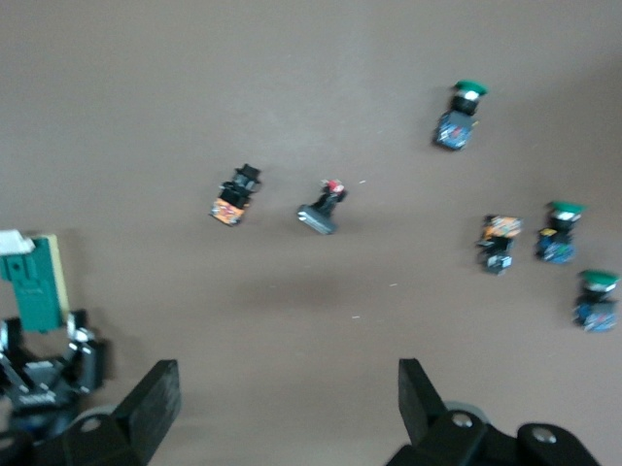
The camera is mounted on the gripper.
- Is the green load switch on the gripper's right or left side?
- left
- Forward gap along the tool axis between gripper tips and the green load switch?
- roughly 28.7 cm
